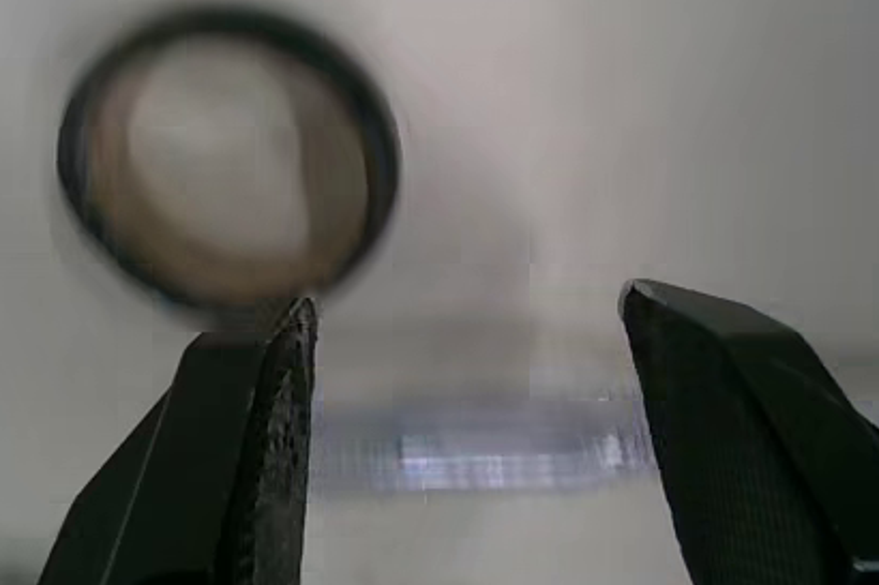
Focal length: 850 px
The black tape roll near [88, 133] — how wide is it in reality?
roughly 39 mm
